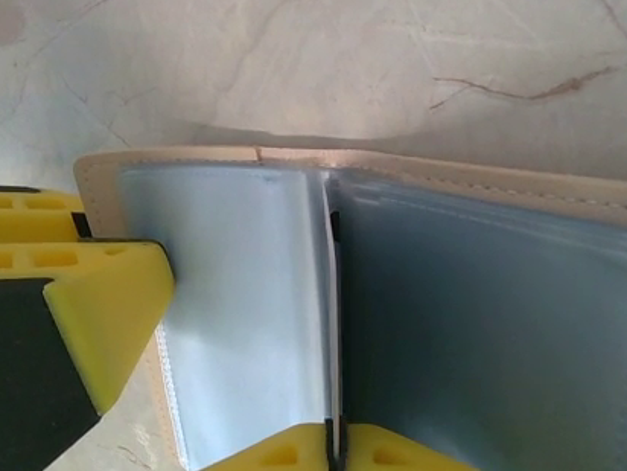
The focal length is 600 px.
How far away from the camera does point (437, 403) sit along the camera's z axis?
0.114 meters

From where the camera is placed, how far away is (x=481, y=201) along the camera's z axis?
9.9 cm

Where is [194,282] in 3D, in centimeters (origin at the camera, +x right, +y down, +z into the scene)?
(-3.1, 1.2, 15.5)

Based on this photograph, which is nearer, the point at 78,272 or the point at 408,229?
the point at 408,229

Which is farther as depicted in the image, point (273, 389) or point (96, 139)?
point (96, 139)

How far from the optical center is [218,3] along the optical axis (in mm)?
138

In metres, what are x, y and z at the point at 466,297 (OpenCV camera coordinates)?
(0.027, 0.011, 0.104)

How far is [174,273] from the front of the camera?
0.159 meters

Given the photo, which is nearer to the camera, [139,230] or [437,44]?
[437,44]

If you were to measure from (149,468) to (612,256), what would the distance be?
0.619 feet

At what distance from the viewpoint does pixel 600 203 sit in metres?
0.087

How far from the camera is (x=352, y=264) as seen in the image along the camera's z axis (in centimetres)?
12.2

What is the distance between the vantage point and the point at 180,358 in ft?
0.567

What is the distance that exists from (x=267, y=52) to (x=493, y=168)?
0.059 meters

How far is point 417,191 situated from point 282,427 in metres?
0.073

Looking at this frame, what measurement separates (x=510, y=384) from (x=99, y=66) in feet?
0.477

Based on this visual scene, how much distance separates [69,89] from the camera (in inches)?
7.64
